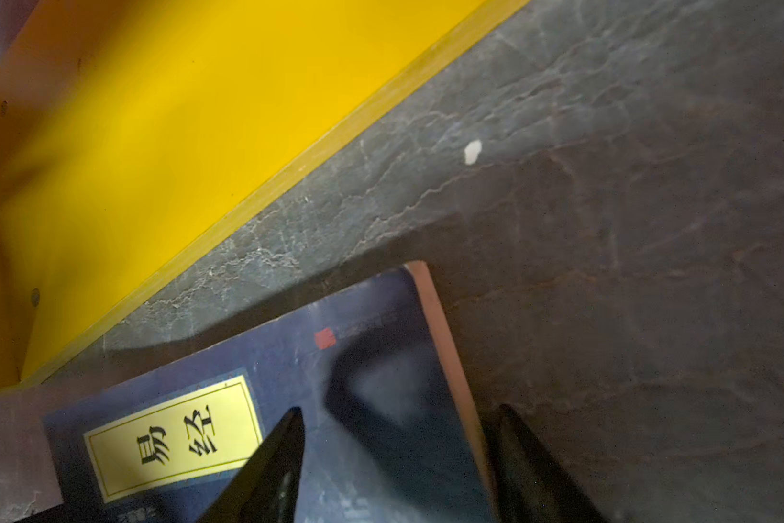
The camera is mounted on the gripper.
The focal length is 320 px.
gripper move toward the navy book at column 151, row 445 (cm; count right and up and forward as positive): (-9.7, -3.9, 2.2)
